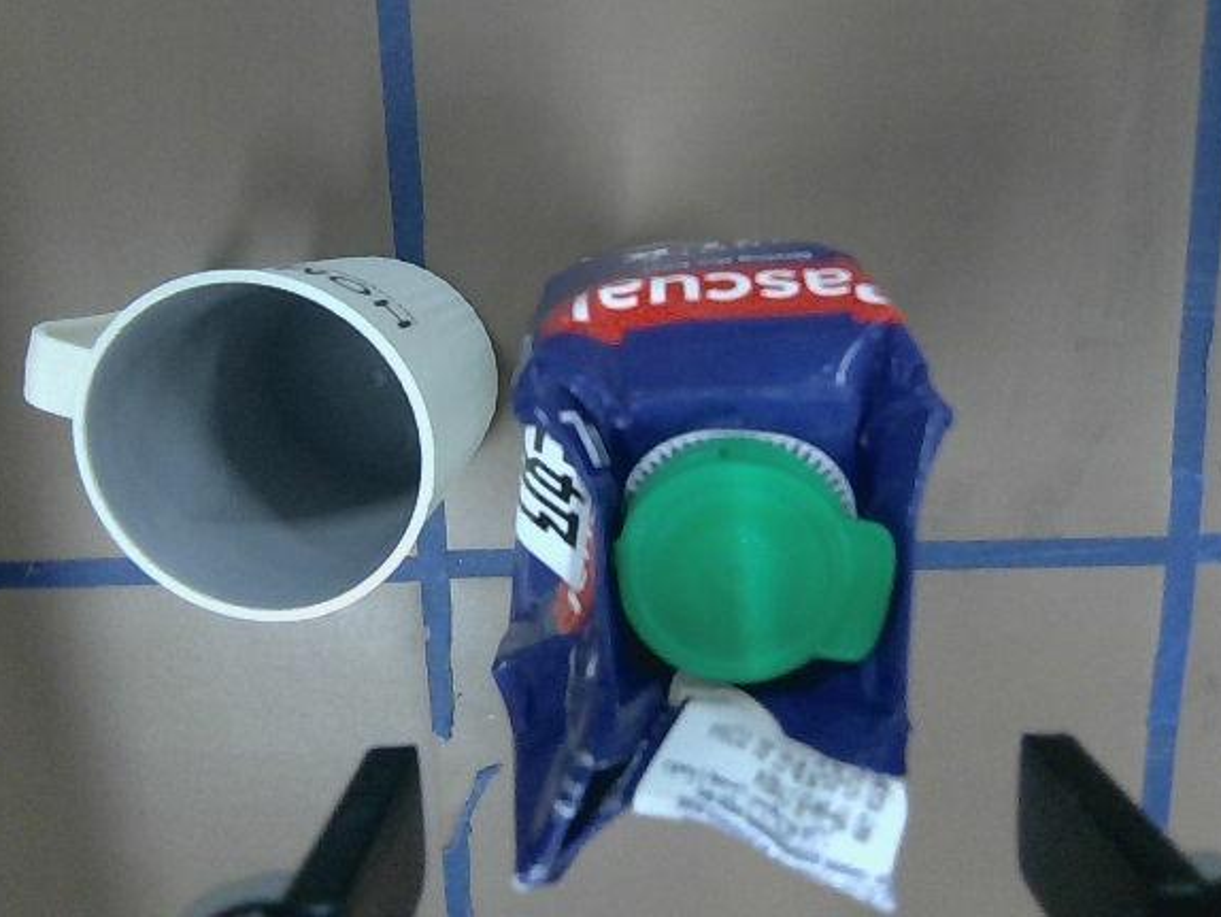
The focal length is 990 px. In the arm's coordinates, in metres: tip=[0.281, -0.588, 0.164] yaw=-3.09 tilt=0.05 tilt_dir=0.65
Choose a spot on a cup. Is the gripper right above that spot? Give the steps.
Cup: pixel (279, 422)
Going straight down, the gripper lands at: (699, 512)
Gap right in the picture ≈ -0.131 m
Gap up in the picture ≈ 0.034 m
Picture right, in the arm's axes = (cos(yaw), sin(yaw)) = (cos(-3.09), sin(-3.09)) = (-0.999, -0.052)
Picture up, in the arm's axes = (-sin(yaw), cos(yaw)) = (0.052, -0.999)
Move = gap right × picture right + gap up × picture up = -0.131 × (-0.999, -0.052) + 0.034 × (0.052, -0.999) = (0.133, -0.027) m
Goal = tip + move = (0.281, -0.588) + (0.133, -0.027) = (0.414, -0.615) m
Length of the move = √(0.133² + (-0.027)²) = 0.136 m
Lined up (within 0.02 m)? 0.136 ≥ 0.02, so no
